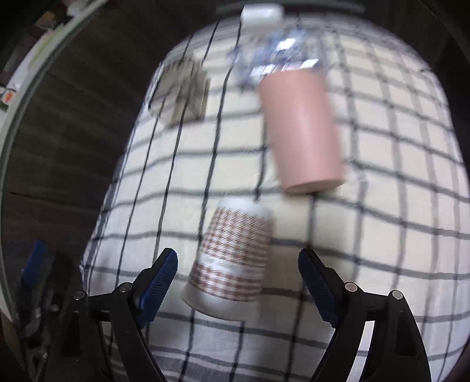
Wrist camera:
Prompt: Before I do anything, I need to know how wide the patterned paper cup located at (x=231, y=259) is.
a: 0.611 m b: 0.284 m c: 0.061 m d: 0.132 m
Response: c: 0.061 m

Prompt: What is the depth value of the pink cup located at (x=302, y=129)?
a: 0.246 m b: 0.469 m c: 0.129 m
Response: c: 0.129 m

